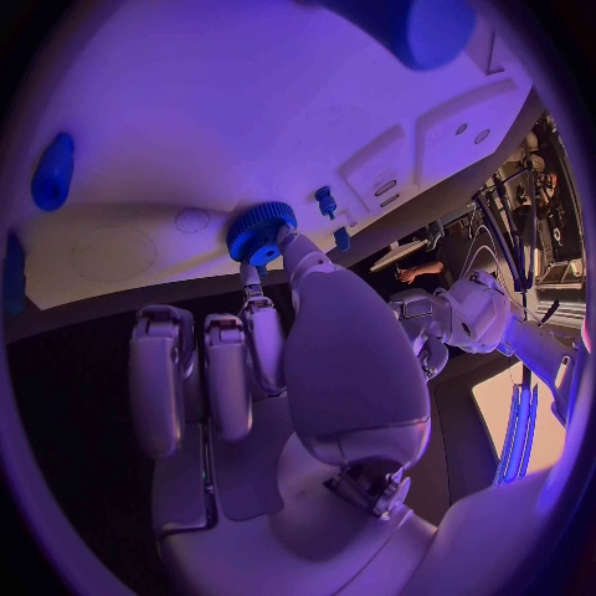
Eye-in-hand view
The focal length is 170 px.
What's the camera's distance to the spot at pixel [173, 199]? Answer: 0.072 m.
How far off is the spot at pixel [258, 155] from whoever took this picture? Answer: 0.073 m.
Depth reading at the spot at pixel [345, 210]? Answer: 0.174 m.
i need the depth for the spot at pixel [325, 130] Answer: 0.071 m.
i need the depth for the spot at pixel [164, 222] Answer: 0.083 m.
